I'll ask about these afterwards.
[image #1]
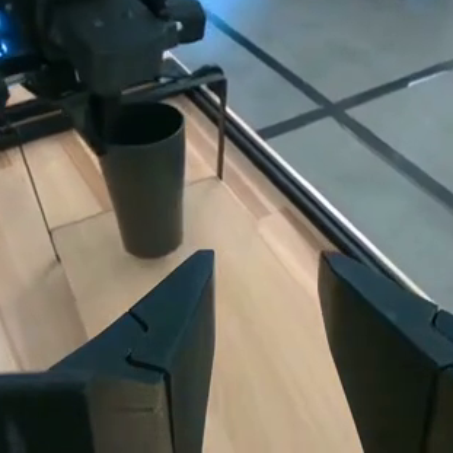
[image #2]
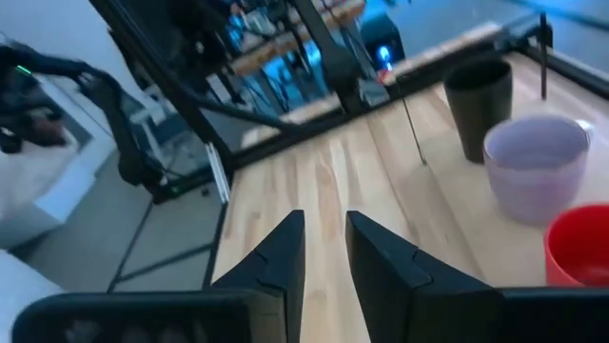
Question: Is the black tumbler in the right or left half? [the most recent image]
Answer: right

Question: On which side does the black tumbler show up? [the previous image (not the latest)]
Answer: left

